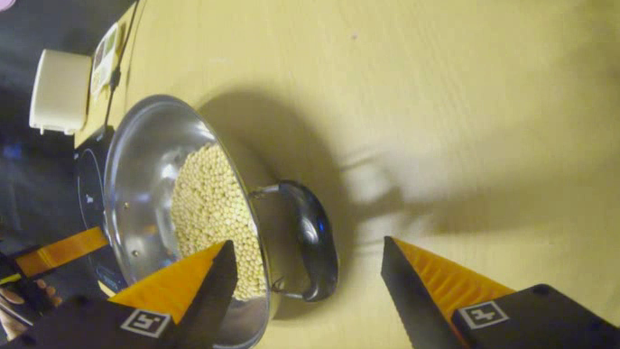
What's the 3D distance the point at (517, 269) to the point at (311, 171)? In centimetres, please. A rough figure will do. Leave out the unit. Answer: 18
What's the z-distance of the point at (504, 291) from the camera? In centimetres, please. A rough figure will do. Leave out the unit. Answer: 9
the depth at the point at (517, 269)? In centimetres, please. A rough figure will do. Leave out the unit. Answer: 15
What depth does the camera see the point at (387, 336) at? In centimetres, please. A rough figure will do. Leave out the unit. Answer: 20
